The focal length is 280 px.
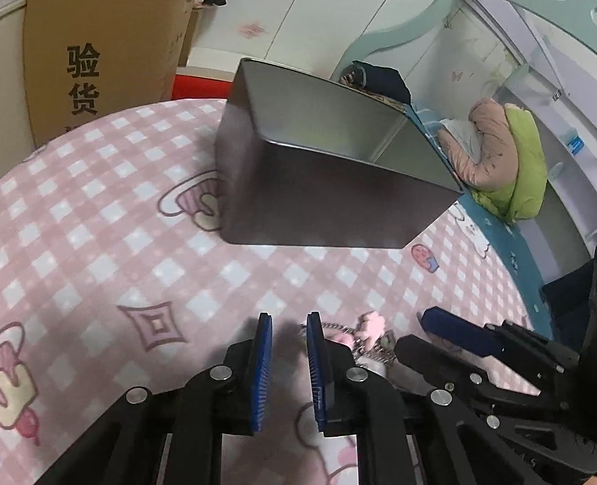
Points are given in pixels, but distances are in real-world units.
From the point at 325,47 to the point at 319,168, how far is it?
148.8 centimetres

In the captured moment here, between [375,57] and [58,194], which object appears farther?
[375,57]

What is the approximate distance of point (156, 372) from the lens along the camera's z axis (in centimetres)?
9.7

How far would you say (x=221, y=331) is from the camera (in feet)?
0.39

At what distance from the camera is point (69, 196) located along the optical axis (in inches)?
4.67

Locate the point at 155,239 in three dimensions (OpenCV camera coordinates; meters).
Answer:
(-0.074, -0.002, 0.131)

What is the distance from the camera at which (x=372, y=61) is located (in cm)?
127.3

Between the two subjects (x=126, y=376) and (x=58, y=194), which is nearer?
(x=126, y=376)

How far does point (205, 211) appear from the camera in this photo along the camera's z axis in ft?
0.50

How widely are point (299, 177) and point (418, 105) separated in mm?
1843

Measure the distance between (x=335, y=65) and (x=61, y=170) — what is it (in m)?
1.55

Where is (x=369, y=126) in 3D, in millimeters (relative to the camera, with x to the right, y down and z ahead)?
(59, -97, 212)

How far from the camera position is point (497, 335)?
140mm

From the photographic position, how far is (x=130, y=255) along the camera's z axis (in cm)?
12.0

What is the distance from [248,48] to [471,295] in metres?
1.45

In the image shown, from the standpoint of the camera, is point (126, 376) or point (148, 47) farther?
point (148, 47)

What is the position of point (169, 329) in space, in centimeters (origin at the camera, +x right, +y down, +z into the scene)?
(-5.8, 3.9, 11.0)

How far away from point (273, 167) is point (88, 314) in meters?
0.11

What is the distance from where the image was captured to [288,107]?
18.2cm

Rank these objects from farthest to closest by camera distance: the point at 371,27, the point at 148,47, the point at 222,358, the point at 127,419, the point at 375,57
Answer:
the point at 375,57, the point at 371,27, the point at 148,47, the point at 222,358, the point at 127,419

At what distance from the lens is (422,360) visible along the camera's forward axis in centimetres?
12.8

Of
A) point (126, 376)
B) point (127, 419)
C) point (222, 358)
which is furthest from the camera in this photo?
point (222, 358)

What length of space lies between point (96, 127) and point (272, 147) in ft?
0.52
